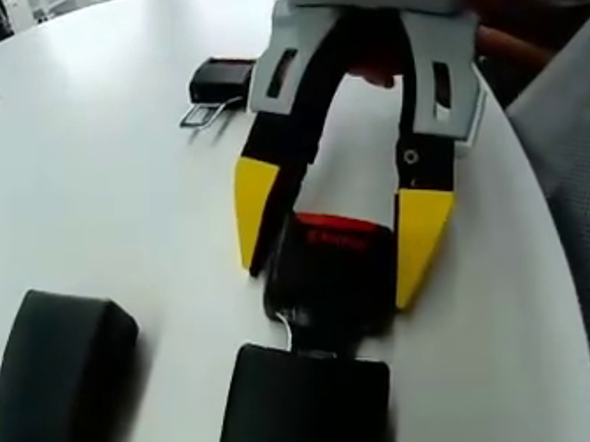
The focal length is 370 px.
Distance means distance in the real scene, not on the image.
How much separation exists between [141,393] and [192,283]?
2.17 inches

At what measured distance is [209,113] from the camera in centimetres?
25.2

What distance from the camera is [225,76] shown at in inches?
9.81

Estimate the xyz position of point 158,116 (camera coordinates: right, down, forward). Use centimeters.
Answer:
(-9.8, -8.1, 25.6)

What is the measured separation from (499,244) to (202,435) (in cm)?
17.5

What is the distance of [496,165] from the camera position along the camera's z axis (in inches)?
8.99

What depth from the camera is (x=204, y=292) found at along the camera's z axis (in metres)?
0.161

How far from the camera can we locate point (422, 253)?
0.446ft

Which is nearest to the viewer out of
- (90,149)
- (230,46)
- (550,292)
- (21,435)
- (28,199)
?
(21,435)

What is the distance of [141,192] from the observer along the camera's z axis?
0.204 metres

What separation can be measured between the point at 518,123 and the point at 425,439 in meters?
0.270

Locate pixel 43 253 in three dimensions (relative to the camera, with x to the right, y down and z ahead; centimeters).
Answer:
(-14.2, 1.1, 17.6)

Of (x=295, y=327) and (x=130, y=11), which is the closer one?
(x=295, y=327)

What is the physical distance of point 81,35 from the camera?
443 millimetres

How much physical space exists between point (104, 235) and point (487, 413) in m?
0.206

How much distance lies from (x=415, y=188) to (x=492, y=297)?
0.241 feet

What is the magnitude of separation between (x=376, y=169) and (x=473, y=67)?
0.305 ft

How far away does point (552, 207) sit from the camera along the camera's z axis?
0.741 feet

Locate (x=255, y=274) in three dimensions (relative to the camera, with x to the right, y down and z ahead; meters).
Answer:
(-0.018, 0.024, 0.164)

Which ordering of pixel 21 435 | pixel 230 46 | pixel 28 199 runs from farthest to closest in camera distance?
pixel 230 46
pixel 28 199
pixel 21 435

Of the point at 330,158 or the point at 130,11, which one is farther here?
the point at 130,11

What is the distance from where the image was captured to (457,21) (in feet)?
0.439

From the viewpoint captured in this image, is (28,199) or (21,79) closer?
(28,199)
